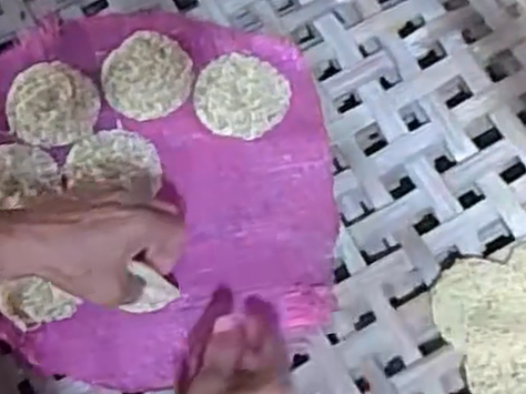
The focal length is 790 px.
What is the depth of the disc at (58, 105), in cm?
69.7
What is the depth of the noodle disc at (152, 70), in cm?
71.0
